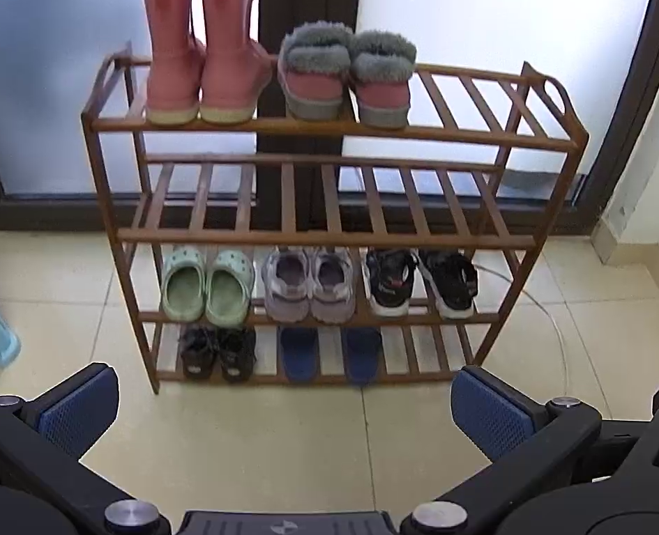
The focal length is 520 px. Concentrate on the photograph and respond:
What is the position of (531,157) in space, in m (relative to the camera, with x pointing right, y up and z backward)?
(0.563, 0.297, -1.359)

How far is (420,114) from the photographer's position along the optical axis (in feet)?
4.00

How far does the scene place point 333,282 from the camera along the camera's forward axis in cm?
92.3

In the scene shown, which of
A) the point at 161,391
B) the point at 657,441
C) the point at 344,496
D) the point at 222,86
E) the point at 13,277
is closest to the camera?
the point at 657,441

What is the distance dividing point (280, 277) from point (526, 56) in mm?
797

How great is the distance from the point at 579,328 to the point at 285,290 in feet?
2.84

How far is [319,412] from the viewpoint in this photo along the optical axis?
107.3 cm

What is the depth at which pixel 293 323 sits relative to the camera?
3.040 ft

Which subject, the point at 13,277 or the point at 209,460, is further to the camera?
the point at 13,277

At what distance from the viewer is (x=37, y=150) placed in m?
1.20

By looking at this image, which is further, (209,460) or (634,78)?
(634,78)

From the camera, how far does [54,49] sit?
100.4 centimetres

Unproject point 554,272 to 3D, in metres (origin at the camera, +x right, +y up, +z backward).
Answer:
(0.661, -0.018, -1.440)

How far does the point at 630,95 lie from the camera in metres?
1.19

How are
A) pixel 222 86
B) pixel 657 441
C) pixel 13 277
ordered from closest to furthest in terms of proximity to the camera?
1. pixel 657 441
2. pixel 222 86
3. pixel 13 277

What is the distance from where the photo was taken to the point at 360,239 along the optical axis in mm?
790

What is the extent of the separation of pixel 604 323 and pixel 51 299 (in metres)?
1.47

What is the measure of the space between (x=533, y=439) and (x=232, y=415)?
1.02m

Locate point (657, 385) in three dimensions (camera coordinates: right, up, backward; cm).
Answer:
(88.6, -32.3, -118.1)

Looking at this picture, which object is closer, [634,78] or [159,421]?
[159,421]

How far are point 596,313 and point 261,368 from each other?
3.055 ft

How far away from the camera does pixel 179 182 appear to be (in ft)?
4.34

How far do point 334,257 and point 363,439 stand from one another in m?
0.39
